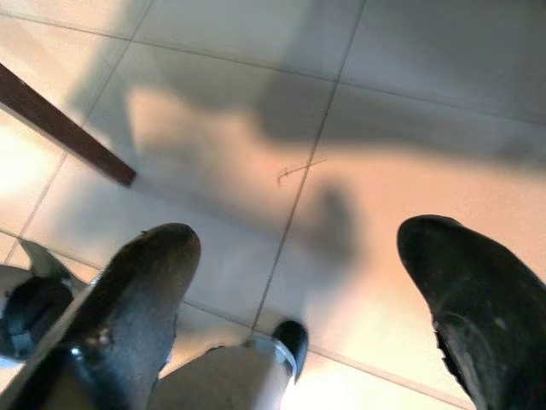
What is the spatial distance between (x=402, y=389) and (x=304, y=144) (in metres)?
0.497

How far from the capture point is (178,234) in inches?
3.61

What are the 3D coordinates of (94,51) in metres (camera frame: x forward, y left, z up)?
(0.932, 0.487, 0.397)

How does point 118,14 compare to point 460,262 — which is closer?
point 460,262

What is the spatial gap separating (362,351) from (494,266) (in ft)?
1.892

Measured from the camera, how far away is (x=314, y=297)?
0.613m

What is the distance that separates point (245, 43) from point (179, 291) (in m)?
0.864

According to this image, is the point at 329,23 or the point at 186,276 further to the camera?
the point at 329,23

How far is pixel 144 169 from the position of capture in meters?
0.806

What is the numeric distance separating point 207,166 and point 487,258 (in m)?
0.758

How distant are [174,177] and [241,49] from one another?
35.6cm

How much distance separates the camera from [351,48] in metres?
0.817

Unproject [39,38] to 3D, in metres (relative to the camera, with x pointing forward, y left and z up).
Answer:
(0.984, 0.670, 0.455)

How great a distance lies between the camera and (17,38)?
3.256ft

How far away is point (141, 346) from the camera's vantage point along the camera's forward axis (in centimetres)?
6.7

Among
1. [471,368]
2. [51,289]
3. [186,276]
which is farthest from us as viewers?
[51,289]

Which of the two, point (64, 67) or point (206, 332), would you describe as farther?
point (64, 67)

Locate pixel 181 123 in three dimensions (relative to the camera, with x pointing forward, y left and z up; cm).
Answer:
(84.0, 22.4, 18.1)

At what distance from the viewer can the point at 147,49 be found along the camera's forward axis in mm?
911

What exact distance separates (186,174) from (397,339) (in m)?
0.554

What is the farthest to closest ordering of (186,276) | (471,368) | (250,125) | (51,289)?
(250,125), (51,289), (186,276), (471,368)

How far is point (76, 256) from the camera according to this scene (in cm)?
72.1

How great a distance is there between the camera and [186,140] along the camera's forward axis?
0.826m
